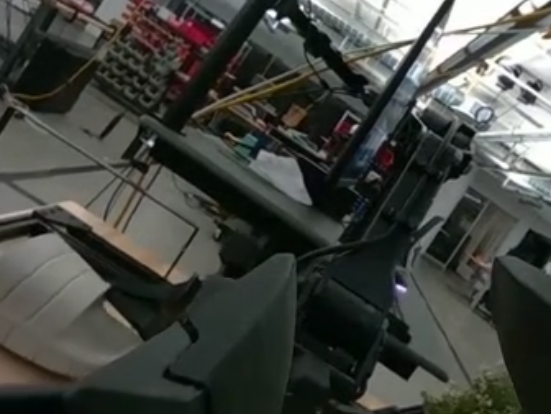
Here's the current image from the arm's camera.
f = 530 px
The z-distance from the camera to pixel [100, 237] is 80 centimeters.
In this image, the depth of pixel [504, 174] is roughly 500 centimeters.
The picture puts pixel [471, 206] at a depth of 487 centimeters.
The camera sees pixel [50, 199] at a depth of 315 centimeters.
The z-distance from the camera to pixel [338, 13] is 500 centimeters.
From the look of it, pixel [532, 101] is 485 centimeters from the camera.
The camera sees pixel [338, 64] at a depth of 123 centimeters.
